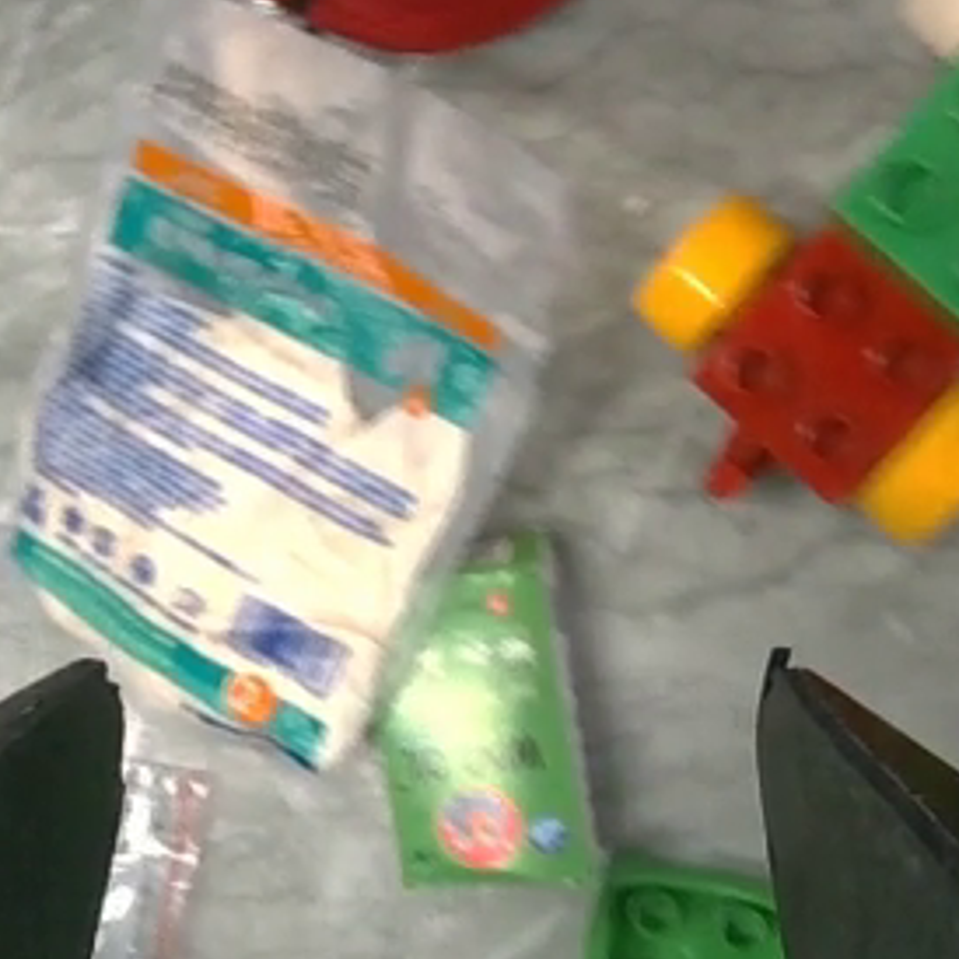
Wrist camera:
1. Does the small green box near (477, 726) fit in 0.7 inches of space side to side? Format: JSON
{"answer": false}
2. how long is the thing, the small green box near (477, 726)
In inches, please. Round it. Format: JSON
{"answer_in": 2}
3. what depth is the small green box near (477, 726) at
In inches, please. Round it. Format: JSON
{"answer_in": 10}
